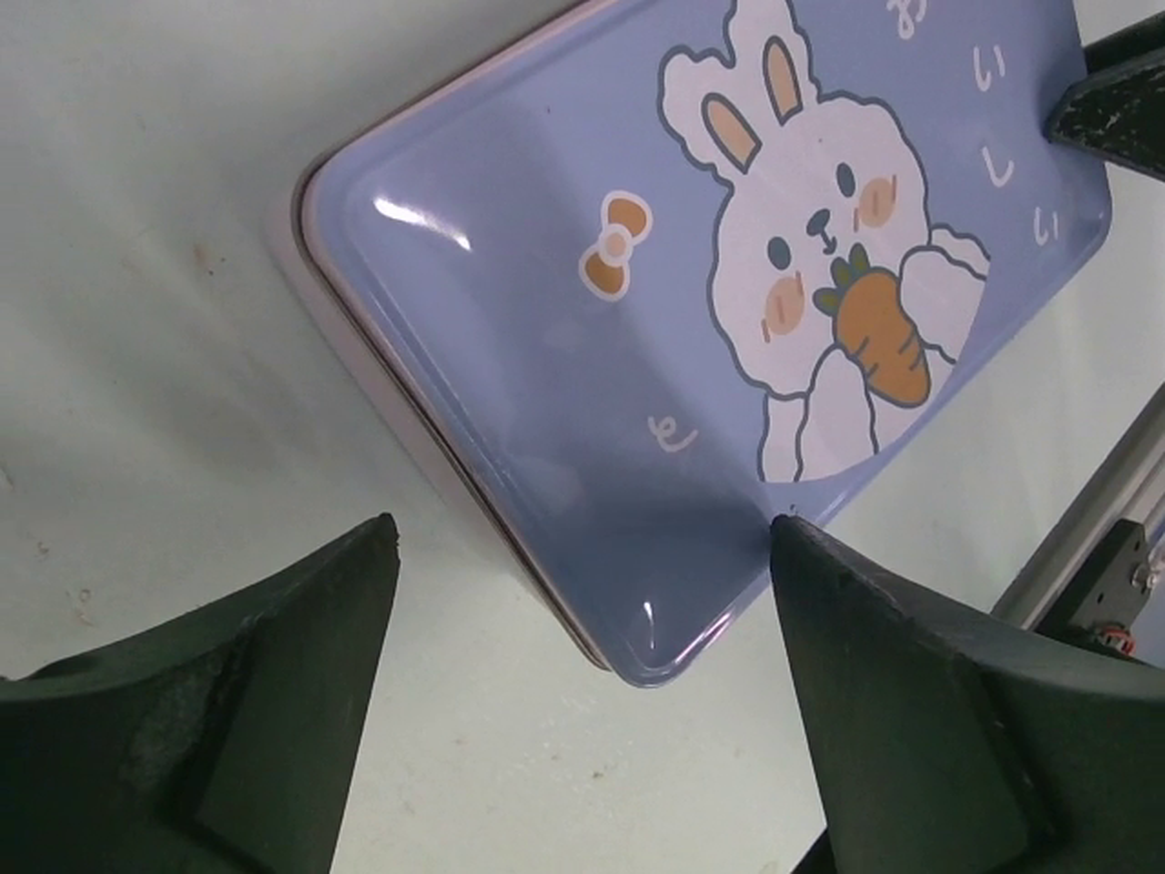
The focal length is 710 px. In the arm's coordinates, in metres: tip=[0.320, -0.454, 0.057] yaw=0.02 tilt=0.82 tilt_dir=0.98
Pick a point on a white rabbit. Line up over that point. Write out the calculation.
White rabbit: at (843, 299)
Spot straight below the gripper: (579, 526)
Gap right in the picture ≈ 0.055 m
Gap up in the picture ≈ 0.046 m
Picture right, in the arm's axes = (cos(yaw), sin(yaw)) = (cos(0.02), sin(0.02)) = (1.000, 0.020)
Picture up, in the arm's axes = (-sin(yaw), cos(yaw)) = (-0.020, 1.000)
Move = gap right × picture right + gap up × picture up = 0.055 × (1.000, 0.020) + 0.046 × (-0.020, 1.000) = (0.054, 0.047) m
New position = tip + move = (0.320, -0.454) + (0.054, 0.047) = (0.374, -0.407) m
Distance to move = √(0.054² + 0.047²) = 0.072 m
Lined up before the move (within 0.02 m)? 0.072 ≥ 0.02, so no
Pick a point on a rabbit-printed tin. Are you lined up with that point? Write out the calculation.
Rabbit-printed tin: at (668, 268)
Spot straight below the gripper: (579, 526)
Gap right in the picture ≈ 0.010 m
Gap up in the picture ≈ 0.052 m
Picture right, in the arm's axes = (cos(yaw), sin(yaw)) = (cos(0.02), sin(0.02)) = (1.000, 0.020)
Picture up, in the arm's axes = (-sin(yaw), cos(yaw)) = (-0.020, 1.000)
Move = gap right × picture right + gap up × picture up = 0.010 × (1.000, 0.020) + 0.052 × (-0.020, 1.000) = (0.009, 0.052) m
New position = tip + move = (0.320, -0.454) + (0.009, 0.052) = (0.329, -0.402) m
Distance to move = √(0.009² + 0.052²) = 0.053 m
Lined up (within 0.02 m)? 0.053 ≥ 0.02, so no
